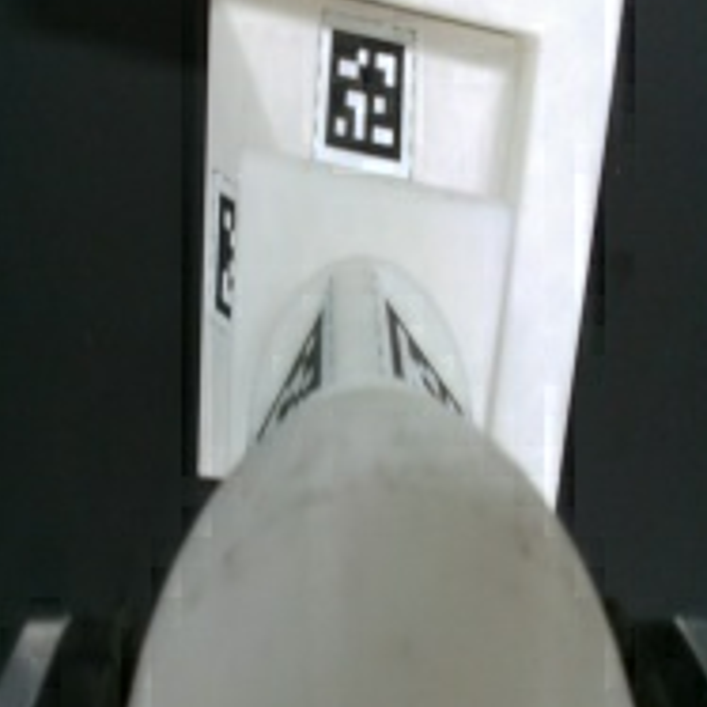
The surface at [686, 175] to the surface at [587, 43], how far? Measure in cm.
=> 5.7 centimetres
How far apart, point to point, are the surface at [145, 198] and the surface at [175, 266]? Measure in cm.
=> 1.5 centimetres
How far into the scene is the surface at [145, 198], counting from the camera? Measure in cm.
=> 18.3 centimetres
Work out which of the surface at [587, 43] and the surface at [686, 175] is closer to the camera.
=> the surface at [587, 43]
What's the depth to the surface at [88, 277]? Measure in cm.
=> 18.6 centimetres
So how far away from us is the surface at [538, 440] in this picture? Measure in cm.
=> 16.8 centimetres
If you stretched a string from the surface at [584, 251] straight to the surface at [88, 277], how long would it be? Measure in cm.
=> 14.6 centimetres
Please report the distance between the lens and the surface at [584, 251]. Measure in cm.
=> 16.0 centimetres
